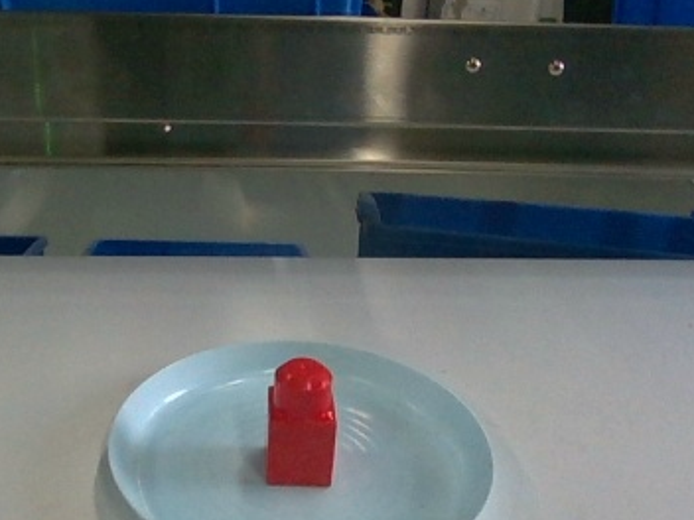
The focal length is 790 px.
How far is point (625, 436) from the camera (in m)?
0.41
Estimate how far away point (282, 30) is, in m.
0.49
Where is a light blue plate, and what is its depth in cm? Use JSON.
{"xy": [196, 491], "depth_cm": 36.7}
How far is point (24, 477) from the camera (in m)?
0.38
